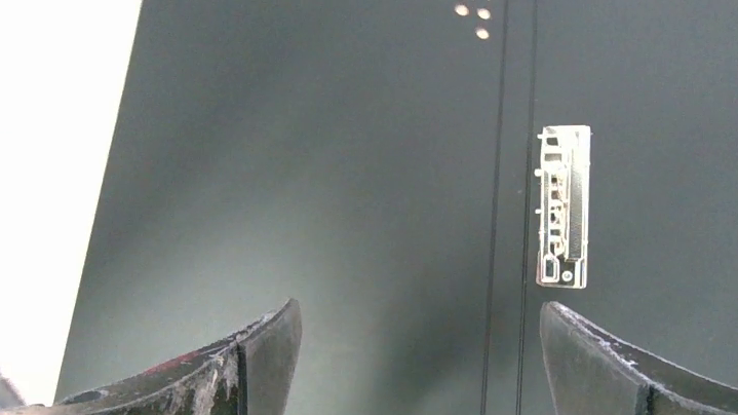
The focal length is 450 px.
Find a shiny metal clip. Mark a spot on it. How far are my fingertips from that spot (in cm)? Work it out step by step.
Where the fingertips would meet: at (419, 311), depth ≈ 14.9 cm
Shiny metal clip: at (562, 205), depth ≈ 26.2 cm
Forward = object depth - fingertip depth = 26.2 - 14.9 = 11.3 cm
Right of the fingertips ≈ 8.2 cm
Down from the fingertips ≈ -4.6 cm
Distance = √(forward² + right² + down²) = √(11.3² + 8.2² + (-4.6)²) = 14.7 cm
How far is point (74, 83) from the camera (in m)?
0.328
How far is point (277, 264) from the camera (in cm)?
28.0
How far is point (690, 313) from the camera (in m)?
0.242
